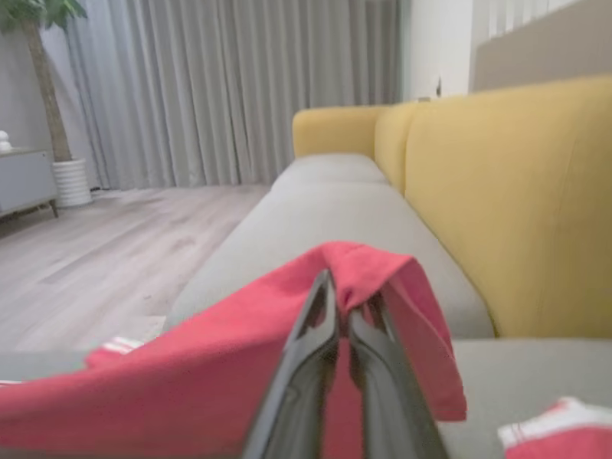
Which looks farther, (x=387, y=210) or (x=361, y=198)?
(x=361, y=198)

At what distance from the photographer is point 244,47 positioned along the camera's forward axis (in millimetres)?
3449

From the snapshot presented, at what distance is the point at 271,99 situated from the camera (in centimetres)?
356.2

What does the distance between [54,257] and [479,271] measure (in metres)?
2.09

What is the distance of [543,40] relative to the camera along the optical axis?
102.1 centimetres

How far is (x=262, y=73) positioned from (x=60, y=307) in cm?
270.7

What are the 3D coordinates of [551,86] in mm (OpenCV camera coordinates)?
(399, -233, 587)

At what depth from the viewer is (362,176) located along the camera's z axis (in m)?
1.77

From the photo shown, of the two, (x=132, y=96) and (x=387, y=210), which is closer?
(x=387, y=210)

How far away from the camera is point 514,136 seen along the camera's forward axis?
58.9 cm

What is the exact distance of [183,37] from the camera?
3460mm

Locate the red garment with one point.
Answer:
(210, 388)

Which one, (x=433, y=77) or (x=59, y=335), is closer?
(x=59, y=335)

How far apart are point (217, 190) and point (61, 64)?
166.8 centimetres

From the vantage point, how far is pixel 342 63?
11.295 feet

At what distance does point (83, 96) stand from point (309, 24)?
2.14 metres

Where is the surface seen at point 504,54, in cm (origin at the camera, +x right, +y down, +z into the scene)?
(69.5, -61.4, 128.9)

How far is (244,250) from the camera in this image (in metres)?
0.85
